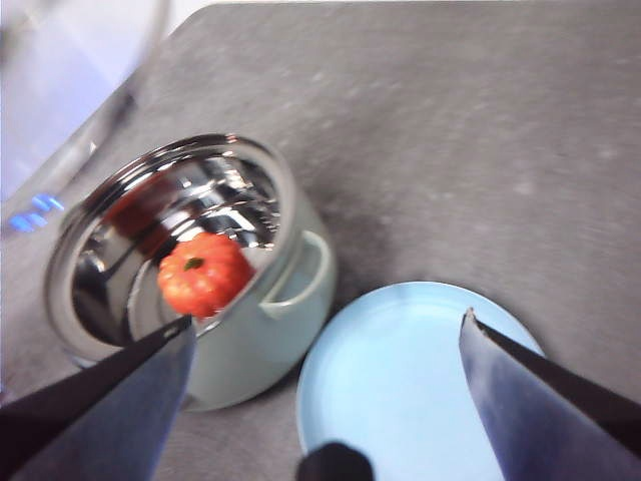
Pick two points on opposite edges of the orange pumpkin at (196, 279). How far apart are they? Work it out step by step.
Physical size: about 7.8 cm
Endpoints: (171, 305), (235, 241)
Size in the image = sqrt((235 - 171)^2 + (305 - 241)^2) = 91 px
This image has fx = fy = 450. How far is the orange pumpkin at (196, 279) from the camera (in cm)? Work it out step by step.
Depth = focal length * physical size / size in the image = 450 * 7.8 / 91 = 38.6 cm
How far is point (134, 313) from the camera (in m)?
0.462
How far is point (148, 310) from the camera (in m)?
0.471
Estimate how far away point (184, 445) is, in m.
0.417
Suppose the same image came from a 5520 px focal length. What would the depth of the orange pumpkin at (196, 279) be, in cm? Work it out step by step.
Depth = focal length * physical size / size in the image = 5520 * 7.8 / 91 = 473.1 cm
